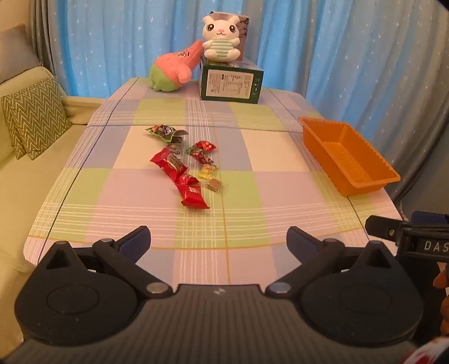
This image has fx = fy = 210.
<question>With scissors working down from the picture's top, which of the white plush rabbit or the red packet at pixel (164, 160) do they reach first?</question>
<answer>the white plush rabbit</answer>
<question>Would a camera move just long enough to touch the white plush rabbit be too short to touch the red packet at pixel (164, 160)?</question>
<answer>no</answer>
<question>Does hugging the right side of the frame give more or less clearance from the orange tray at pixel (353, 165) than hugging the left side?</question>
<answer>less</answer>
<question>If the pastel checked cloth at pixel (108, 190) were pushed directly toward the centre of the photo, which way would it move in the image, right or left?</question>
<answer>right</answer>
